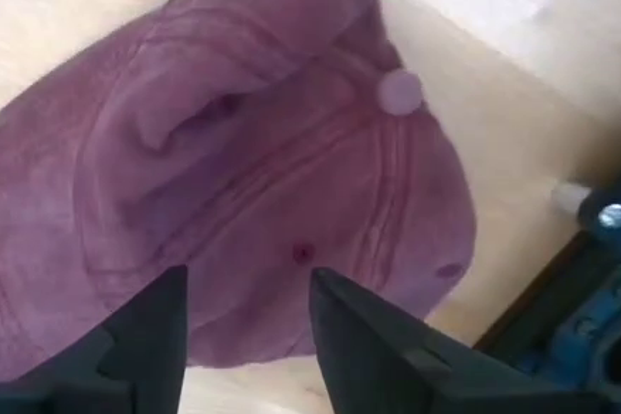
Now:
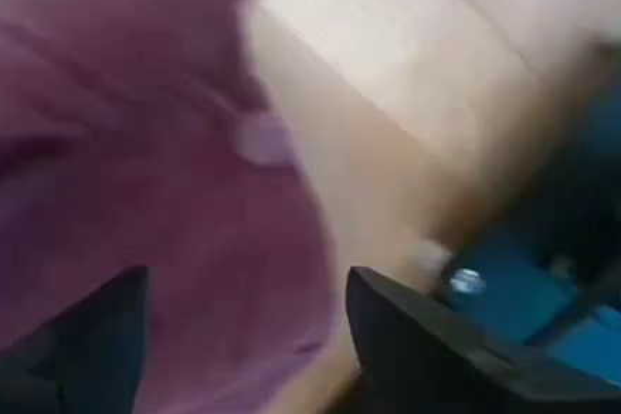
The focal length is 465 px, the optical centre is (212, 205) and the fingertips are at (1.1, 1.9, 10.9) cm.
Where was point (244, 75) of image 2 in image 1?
[382, 41]
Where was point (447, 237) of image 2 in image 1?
[588, 178]
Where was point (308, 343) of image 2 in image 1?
[448, 266]
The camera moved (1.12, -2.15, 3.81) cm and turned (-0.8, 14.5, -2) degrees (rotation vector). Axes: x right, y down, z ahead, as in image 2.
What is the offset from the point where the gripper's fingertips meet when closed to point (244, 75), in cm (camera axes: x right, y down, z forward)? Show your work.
In image 1: (382, 41)
Lens distortion: small, but the parallax is too slight for a reliable depth
Depth ≈ 15.2 cm
Right of the camera = (x − centre x) × depth ÷ focal length = (244 − 212) × 15.2 ÷ 465 = 1.0 cm
Down from the camera = (y − centre y) × depth ÷ focal length = (75 − 205) × 15.2 ÷ 465 = -4.2 cm
Offset = (right, down, depth) − fingertips = (1.0, -4.2, 15.2) − (1.1, 1.9, 10.9) = (-0.1, -6.1, 4.3) cm
If I closed now, would that point be between the fingertips? no
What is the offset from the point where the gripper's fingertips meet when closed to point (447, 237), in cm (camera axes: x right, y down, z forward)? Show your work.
In image 1: (588, 178)
Lens distortion: small
Without the rotation = (588, 178) rotated by (0.8, -14.5, 2) degrees = (424, 185)
Parallax in y = 185 − 237 = -52 px
Pixels from centre = 185 − 205 = -20 px
Depth = (focal length × move down − pixels from centre × move ahead) ÷ parallax = (465 × (-2.15) − (-20) × 3.81) ÷ (-52) = (-999.75 − (-76.2)) ÷ (-52) = -923.55 ÷ (-52) = 17.8 cm
Right of the camera = (x − centre x) × depth ÷ focal length = (447 − 212) × 17.8 ÷ 465 = 9.0 cm
Down from the camera = (y − centre y) × depth ÷ focal length = (237 − 205) × 17.8 ÷ 465 = 1.2 cm
Offset = (right, down, depth) − fingertips = (9.0, 1.2, 17.8) − (1.1, 1.9, 10.9) = (7.9, -0.7, 6.9) cm
If I closed now, would that point be between the fingertips? no
